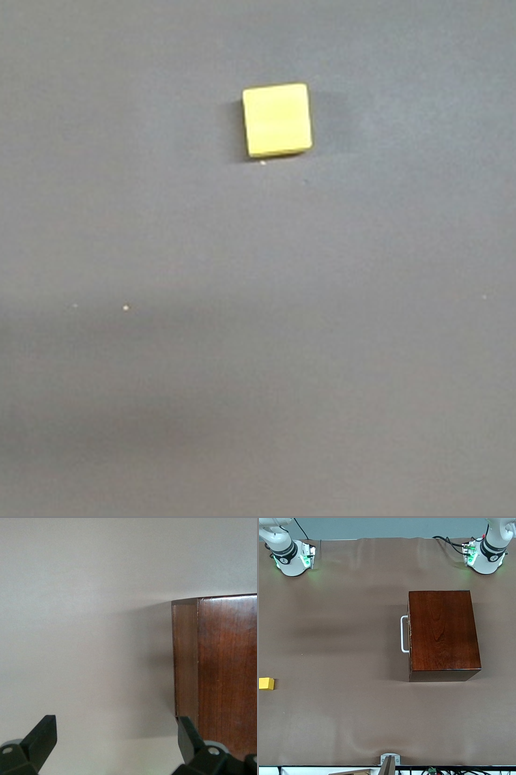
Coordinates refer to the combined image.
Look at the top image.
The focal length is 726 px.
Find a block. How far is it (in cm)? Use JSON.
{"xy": [277, 120], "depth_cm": 56.2}
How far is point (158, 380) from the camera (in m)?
0.648
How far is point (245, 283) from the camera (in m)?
0.631
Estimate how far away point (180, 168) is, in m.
0.614
